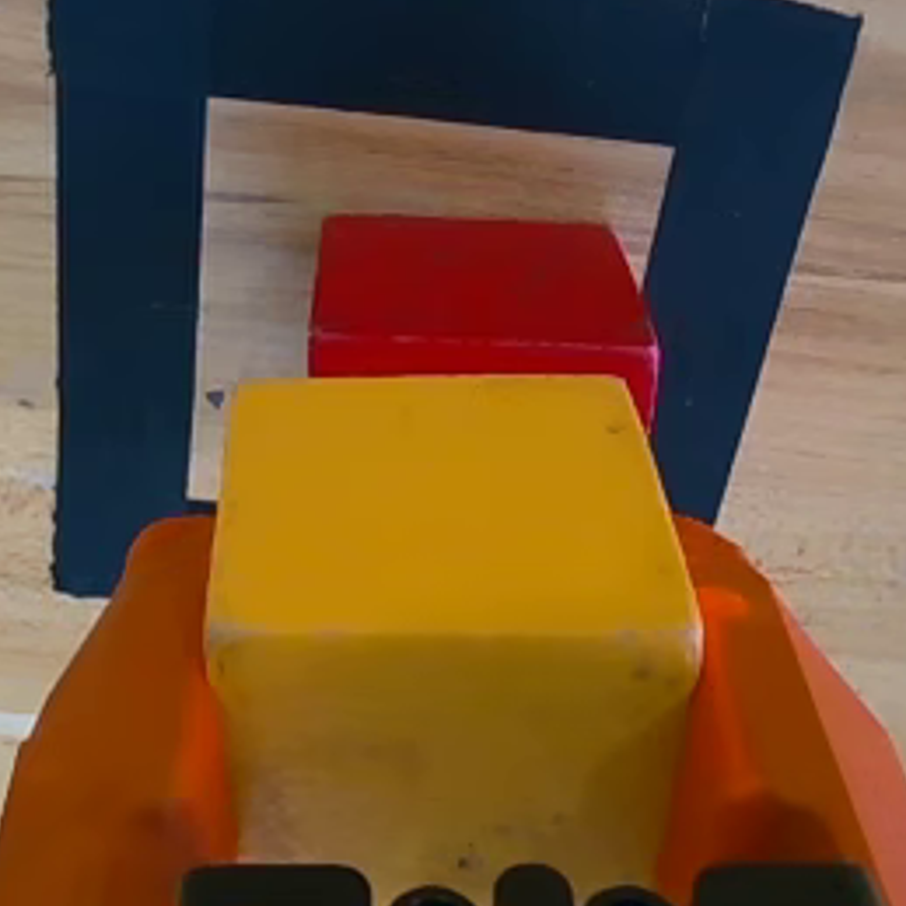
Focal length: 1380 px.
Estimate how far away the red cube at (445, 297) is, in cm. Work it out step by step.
Real span ≈ 4.1 cm
Endpoints: (317, 277), (652, 331)
Span in pixels = √((652 - 317)² + (331 - 277)²) = 339 px
Distance = focal length · real span / span in pixels = 1380 · 4.1 / 339 = 16.7 cm
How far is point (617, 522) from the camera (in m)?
0.127
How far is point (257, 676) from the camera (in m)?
0.121
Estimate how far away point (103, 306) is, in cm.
19.5
